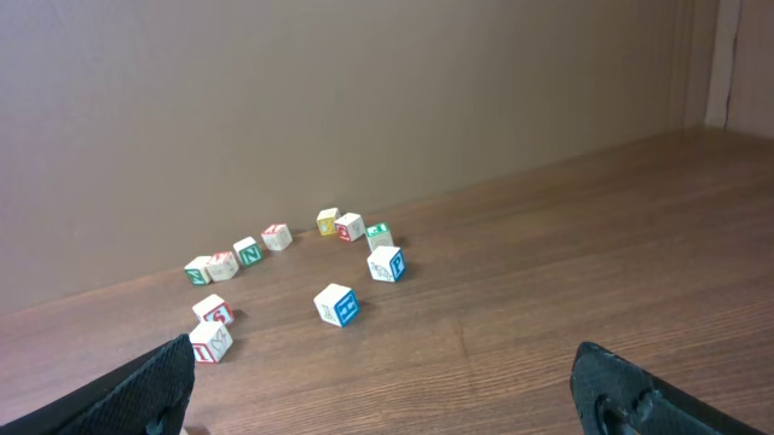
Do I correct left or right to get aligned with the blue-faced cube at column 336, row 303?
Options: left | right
left
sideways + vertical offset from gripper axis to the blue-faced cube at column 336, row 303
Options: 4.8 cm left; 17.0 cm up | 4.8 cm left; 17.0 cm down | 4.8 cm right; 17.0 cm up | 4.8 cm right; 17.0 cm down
4.8 cm left; 17.0 cm down
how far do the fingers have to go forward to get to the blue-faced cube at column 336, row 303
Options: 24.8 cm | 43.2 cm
24.8 cm
